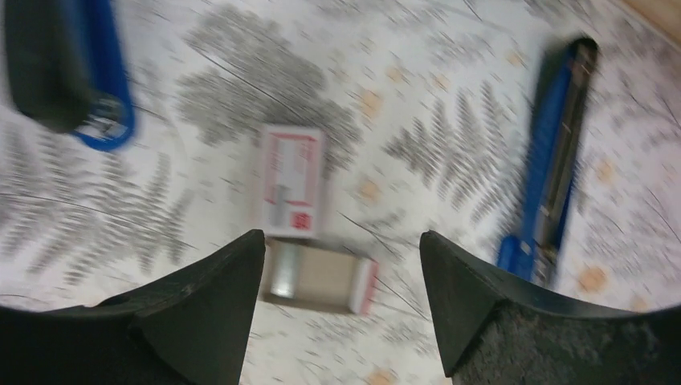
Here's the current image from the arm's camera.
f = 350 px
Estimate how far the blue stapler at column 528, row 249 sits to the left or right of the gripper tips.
4.8in to the right

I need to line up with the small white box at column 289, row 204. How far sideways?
1.3in to the left

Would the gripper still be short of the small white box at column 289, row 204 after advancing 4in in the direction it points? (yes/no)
No

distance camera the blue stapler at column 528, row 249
8.8in

